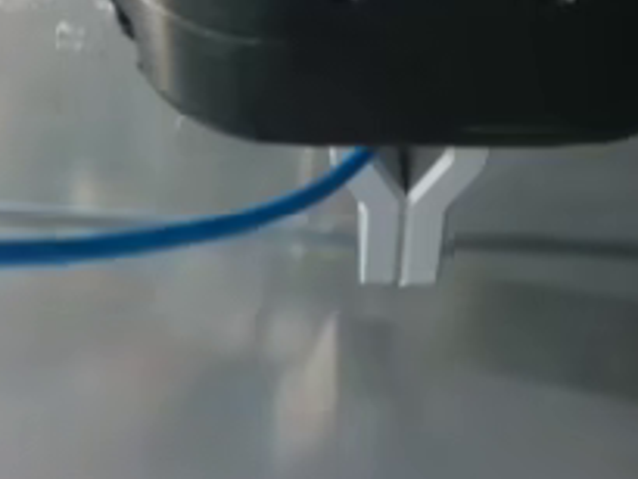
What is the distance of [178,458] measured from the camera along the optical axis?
143mm

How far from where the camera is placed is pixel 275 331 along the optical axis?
6.30 inches

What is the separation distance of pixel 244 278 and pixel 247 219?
11 mm

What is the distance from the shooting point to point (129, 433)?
0.145 meters

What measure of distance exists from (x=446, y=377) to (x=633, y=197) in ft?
0.206

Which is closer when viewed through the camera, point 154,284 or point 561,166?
point 154,284

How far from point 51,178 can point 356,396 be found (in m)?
0.071

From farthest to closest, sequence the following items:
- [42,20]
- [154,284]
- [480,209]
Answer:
[42,20], [480,209], [154,284]

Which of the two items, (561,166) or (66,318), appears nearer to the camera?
(66,318)

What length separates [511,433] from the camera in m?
0.153

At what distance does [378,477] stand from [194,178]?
0.224 ft

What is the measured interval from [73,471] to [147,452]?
0.011 m

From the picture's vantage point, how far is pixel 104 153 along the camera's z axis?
0.183m

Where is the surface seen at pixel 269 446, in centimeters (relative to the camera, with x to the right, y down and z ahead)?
(-0.8, 3.2, 14.6)

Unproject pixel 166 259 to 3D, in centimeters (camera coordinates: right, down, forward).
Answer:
(-2.7, 0.4, 16.8)

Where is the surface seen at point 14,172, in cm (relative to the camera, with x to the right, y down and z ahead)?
(-5.7, -1.3, 17.7)

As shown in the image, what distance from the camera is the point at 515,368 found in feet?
0.528

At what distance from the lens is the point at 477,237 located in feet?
0.589

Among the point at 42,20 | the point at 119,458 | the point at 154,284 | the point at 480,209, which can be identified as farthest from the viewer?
the point at 42,20

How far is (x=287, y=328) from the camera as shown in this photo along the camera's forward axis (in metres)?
0.161

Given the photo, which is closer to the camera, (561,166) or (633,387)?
(633,387)

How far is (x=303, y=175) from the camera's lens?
185 mm

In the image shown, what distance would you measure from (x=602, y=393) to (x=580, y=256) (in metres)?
0.030
